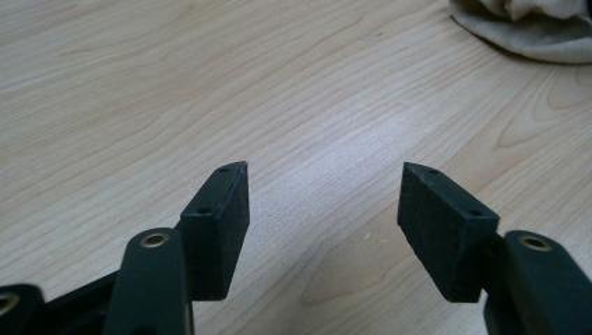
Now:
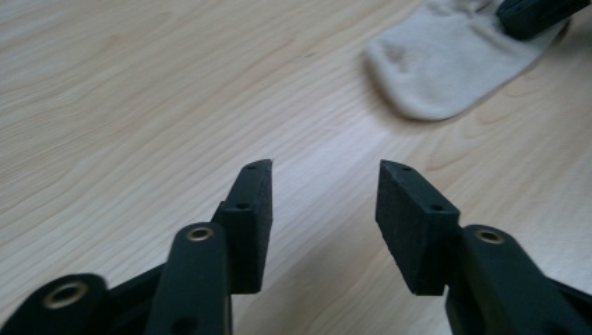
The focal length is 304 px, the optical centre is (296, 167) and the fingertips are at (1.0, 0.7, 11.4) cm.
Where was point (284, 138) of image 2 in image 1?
[356, 107]
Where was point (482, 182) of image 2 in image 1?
[553, 162]
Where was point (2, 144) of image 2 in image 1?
[93, 93]
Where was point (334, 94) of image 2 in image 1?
[405, 71]
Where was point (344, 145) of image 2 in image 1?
[415, 118]
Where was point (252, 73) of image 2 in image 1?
[323, 46]
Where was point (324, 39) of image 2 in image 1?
[393, 21]
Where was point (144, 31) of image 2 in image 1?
[219, 2]
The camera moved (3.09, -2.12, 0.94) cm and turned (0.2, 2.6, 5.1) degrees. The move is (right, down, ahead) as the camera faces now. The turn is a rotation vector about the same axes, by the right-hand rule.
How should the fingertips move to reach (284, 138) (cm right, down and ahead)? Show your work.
In image 1: (356, 107)
Lens distortion: small
Corrected for the turn = (356, 107) rotated by (-0.2, -2.6, -5.1) degrees = (336, 104)
Disparity in x = 336 − 284 = 52 px
Pixels from centre = 336 − 296 = 40 px
Depth = (focal length × move right − pixels from centre × move ahead) / disparity = (304 × 3.09 − 40 × 0.94) / 52 = (939.36 − 37.6) / 52 = 901.76 / 52 = 17.3 cm
Right of the camera = (x − centre x) × depth / focal length = (284 − 296) × 17.3 / 304 = -0.7 cm
Down from the camera = (y − centre y) × depth / focal length = (138 − 167) × 17.3 / 304 = -1.7 cm
Offset = (right, down, depth) − fingertips = (-0.7, -1.7, 17.3) − (1.0, 0.7, 11.4) = (-1.7, -2.4, 5.9) cm
If I closed now, would that point be between the fingertips? no
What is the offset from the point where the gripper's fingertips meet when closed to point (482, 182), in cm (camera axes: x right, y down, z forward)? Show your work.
In image 1: (553, 162)
Lens distortion: small
Corrected for the turn = (553, 162) rotated by (-0.2, -2.6, -5.1) degrees = (529, 142)
Disparity in x = 529 − 482 = 47 px
Pixels from centre = 529 − 296 = 233 px
Depth = (focal length × move right − pixels from centre × move ahead) / disparity = (304 × 3.09 − 233 × 0.94) / 47 = (939.36 − 219.02) / 47 = 720.34 / 47 = 15.3 cm
Right of the camera = (x − centre x) × depth / focal length = (482 − 296) × 15.3 / 304 = 9.4 cm
Down from the camera = (y − centre y) × depth / focal length = (182 − 167) × 15.3 / 304 = 0.8 cm
Offset = (right, down, depth) − fingertips = (9.4, 0.8, 15.3) − (1.0, 0.7, 11.4) = (8.4, 0.1, 3.9) cm
If I closed now, would that point be between the fingertips? no
